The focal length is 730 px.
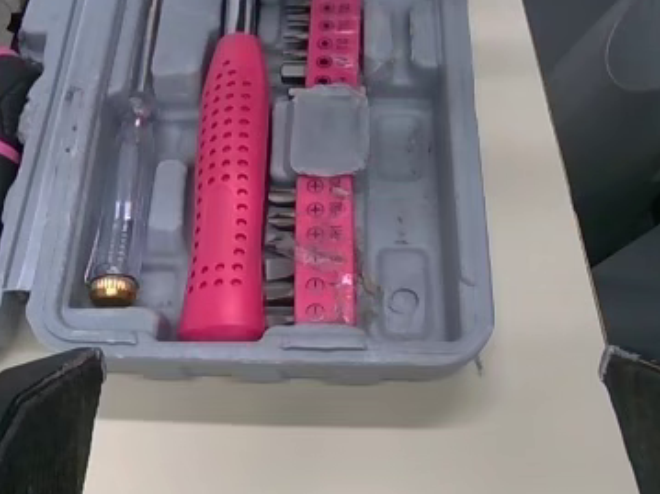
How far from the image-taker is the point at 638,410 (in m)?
0.09

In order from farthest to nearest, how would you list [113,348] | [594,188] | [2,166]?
1. [594,188]
2. [2,166]
3. [113,348]

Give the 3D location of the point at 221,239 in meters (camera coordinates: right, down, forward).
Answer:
(-0.029, -0.002, 0.193)

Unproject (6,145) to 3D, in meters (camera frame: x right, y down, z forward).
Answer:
(-0.098, -0.030, 0.214)

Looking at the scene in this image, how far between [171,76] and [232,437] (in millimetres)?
116

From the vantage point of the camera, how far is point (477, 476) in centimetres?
18.0

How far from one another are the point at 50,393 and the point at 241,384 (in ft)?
0.38

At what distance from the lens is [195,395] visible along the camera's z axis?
18.8 cm

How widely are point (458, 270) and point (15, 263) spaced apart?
0.12 m

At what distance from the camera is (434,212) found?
216 millimetres

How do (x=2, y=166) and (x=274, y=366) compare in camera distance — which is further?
(x=2, y=166)

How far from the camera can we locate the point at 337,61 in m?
0.23

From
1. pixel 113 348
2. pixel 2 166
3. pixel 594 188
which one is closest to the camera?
pixel 113 348

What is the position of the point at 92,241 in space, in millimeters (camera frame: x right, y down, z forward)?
(-67, -1, 202)

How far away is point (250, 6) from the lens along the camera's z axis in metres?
0.25

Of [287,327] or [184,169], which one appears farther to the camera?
[184,169]

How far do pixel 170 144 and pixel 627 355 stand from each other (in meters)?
0.16

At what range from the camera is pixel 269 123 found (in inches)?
8.76

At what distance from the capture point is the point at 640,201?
383 mm

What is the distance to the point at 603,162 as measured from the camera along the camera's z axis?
0.38 metres

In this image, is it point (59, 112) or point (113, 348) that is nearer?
point (113, 348)
